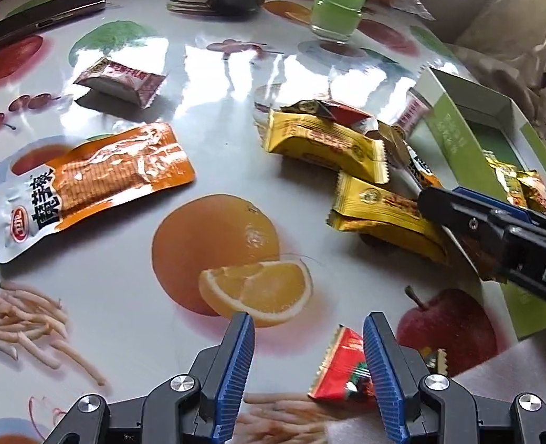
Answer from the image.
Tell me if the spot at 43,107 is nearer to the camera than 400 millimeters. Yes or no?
Yes
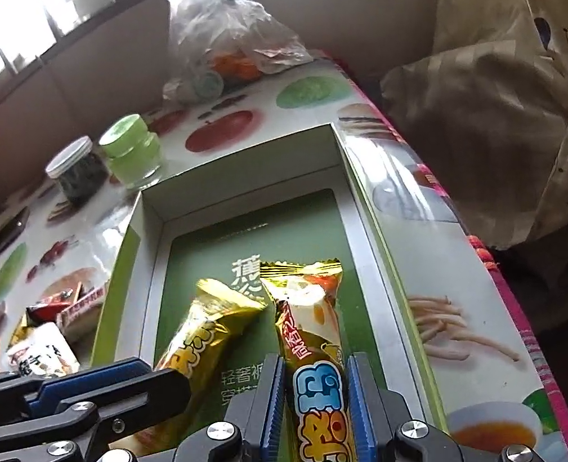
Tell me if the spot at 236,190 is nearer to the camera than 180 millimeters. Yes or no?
No
